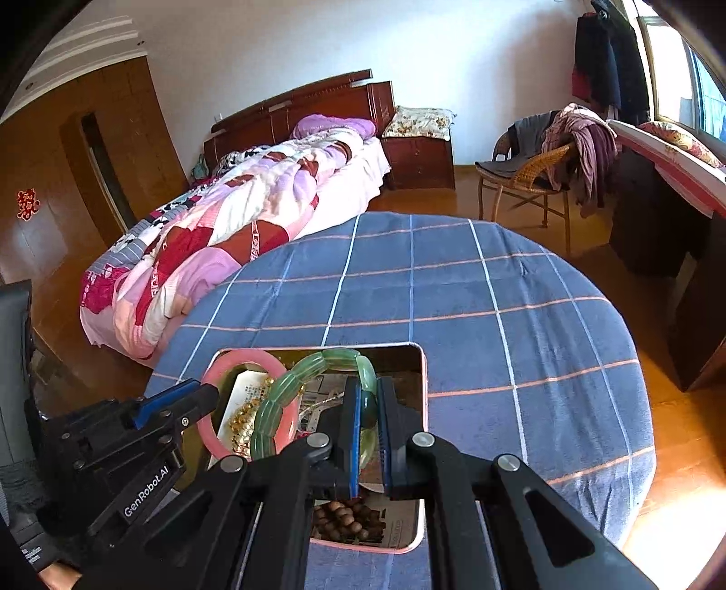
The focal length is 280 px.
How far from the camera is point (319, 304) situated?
0.334m

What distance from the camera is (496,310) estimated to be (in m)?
0.265

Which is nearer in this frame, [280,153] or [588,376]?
[588,376]

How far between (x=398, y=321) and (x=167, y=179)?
3626 millimetres

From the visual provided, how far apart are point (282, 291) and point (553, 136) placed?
1104 millimetres

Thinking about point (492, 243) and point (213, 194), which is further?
point (213, 194)

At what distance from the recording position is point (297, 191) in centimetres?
90.0

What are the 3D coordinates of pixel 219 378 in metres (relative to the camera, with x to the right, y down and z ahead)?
(-0.098, 0.044, 0.164)

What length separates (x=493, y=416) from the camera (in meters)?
0.191

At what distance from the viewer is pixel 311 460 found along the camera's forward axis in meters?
0.067

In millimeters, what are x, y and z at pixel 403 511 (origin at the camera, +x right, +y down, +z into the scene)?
(25, 135, 153)

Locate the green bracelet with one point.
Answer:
(273, 408)

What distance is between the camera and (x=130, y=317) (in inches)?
28.11

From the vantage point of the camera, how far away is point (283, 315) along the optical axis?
334mm

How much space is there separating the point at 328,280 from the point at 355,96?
83.27 inches

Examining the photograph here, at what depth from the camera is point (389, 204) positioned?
1.870 m

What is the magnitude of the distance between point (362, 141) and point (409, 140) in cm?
39.7

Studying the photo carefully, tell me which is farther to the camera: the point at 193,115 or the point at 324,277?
the point at 193,115
